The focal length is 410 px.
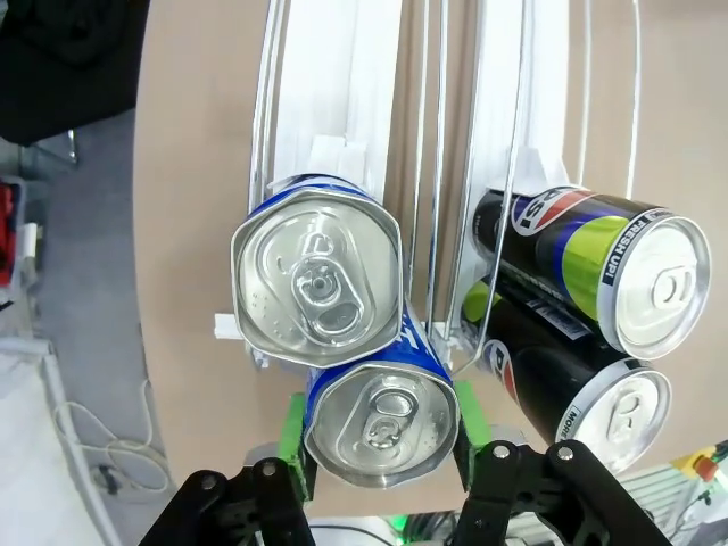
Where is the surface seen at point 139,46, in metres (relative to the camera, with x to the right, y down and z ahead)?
(-0.427, -0.443, 0.614)

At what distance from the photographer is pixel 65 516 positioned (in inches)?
45.04

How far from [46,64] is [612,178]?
953mm

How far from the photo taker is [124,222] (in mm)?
1070

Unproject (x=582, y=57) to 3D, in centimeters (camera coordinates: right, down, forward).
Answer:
(15.2, -15.5, 23.1)

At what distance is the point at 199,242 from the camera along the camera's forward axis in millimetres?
243

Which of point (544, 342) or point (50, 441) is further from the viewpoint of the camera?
point (50, 441)

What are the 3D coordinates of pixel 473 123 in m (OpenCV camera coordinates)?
(0.067, -0.096, 0.235)

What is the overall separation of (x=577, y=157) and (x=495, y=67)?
8.5 cm

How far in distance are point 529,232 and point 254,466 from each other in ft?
0.474

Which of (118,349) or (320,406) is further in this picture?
(118,349)

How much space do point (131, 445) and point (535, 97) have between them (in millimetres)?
1584

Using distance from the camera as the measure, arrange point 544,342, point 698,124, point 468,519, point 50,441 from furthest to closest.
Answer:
1. point 50,441
2. point 698,124
3. point 544,342
4. point 468,519

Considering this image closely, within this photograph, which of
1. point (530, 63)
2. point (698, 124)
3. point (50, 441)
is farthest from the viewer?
point (50, 441)

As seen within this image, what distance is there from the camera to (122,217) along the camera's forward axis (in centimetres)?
106.6

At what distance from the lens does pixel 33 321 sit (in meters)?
1.111

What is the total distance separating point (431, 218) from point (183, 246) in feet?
0.512

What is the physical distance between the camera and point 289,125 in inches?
8.88

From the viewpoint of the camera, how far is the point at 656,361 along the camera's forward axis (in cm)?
31.5

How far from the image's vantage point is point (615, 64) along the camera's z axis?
0.767 feet

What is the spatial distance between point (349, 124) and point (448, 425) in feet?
0.580

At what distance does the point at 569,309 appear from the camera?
161mm

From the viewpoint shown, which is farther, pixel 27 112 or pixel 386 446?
pixel 27 112
